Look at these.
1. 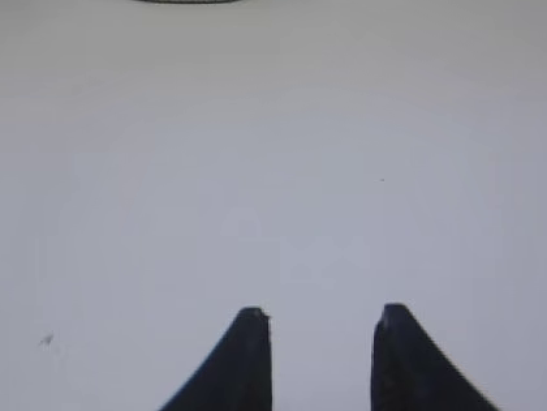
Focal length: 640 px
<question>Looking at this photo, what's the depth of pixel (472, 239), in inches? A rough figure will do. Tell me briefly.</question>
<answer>16 inches.</answer>
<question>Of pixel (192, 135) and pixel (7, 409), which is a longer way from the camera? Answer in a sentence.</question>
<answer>Pixel (192, 135) is further.</answer>
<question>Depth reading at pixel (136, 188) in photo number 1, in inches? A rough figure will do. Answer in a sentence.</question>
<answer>Pixel (136, 188) in photo number 1 sits about 17 inches away.</answer>
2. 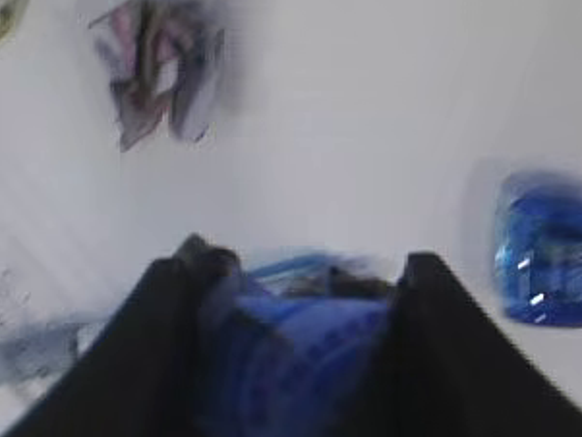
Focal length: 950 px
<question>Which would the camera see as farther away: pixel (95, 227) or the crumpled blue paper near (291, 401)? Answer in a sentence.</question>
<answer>Pixel (95, 227) is further away.</answer>
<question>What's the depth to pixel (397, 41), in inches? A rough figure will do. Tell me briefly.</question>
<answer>Around 11 inches.</answer>
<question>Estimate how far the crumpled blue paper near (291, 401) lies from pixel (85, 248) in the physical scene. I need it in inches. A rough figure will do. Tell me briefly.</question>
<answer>Estimated: 8 inches.</answer>
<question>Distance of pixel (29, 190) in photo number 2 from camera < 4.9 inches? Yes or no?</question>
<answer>no</answer>
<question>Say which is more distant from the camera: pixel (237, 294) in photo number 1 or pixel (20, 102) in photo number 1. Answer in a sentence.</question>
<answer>I'd go with pixel (20, 102) in photo number 1.</answer>
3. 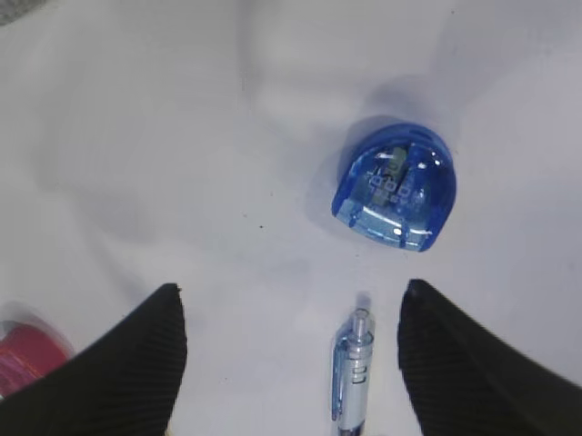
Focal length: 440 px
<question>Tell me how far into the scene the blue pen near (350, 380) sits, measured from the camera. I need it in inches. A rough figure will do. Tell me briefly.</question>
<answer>Around 7 inches.</answer>
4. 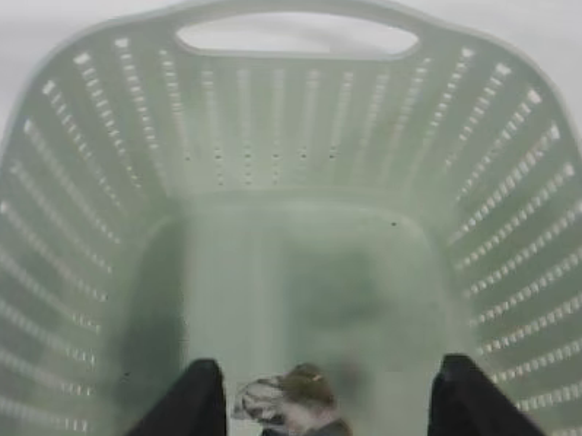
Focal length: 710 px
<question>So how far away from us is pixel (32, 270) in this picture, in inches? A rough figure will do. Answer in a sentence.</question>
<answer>It's about 8 inches away.</answer>
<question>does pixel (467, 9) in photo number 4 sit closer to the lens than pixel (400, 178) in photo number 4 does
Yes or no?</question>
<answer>no</answer>
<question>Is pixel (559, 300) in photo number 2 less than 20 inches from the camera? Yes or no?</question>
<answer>yes</answer>
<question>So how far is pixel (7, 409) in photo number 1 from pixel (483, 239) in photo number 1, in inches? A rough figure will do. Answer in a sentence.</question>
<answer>It comes to 11 inches.</answer>
